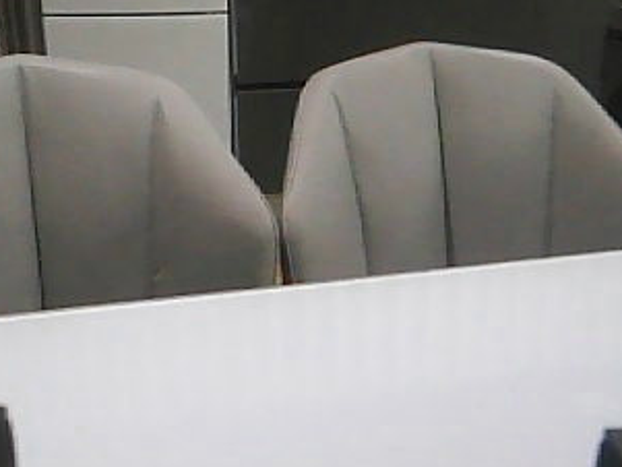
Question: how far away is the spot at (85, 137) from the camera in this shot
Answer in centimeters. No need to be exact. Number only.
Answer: 115

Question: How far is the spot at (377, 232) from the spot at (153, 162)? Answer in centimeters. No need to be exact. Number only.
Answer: 29

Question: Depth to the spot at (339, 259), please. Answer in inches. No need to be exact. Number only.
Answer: 46

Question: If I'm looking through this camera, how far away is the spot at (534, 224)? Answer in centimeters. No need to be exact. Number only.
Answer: 128

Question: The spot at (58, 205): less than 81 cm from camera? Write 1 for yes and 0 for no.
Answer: 0

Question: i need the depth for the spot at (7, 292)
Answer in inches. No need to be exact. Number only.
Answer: 45

